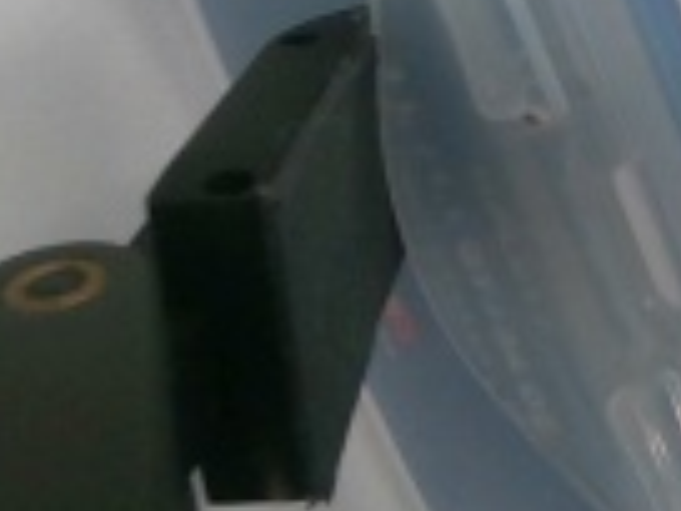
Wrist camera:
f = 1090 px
| viewer distance to the point at x=147, y=313 | 7.0 cm |
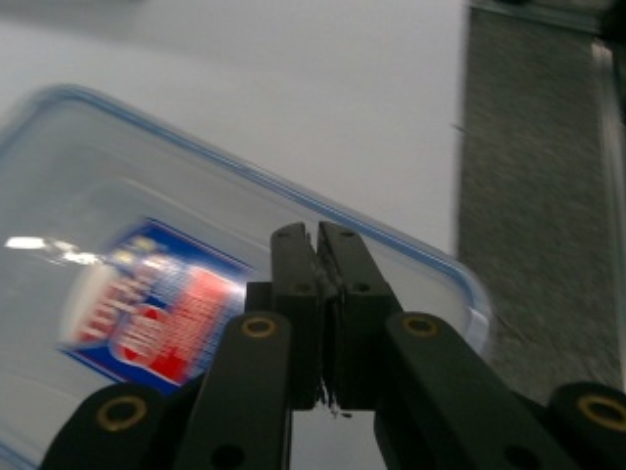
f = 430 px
| viewer distance to the point at x=32, y=412 | 18.0 cm |
